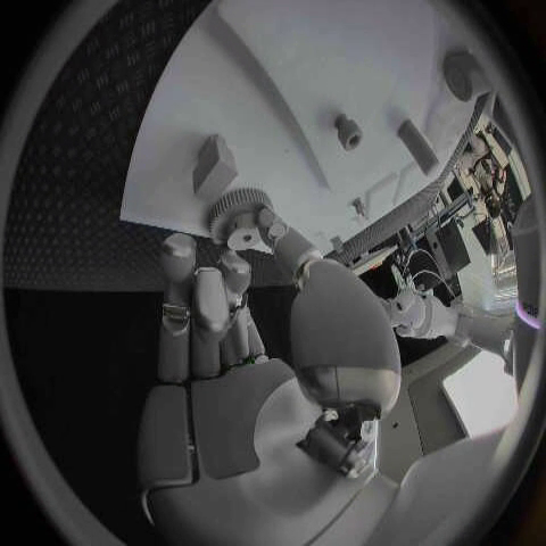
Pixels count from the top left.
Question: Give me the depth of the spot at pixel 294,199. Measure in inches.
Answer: 5.7 inches

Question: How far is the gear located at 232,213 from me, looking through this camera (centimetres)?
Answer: 11.4 centimetres

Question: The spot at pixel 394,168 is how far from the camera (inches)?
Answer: 5.5 inches

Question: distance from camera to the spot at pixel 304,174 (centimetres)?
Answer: 11.9 centimetres

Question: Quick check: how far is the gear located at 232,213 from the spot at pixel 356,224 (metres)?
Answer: 0.262 metres

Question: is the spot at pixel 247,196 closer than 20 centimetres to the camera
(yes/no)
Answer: yes

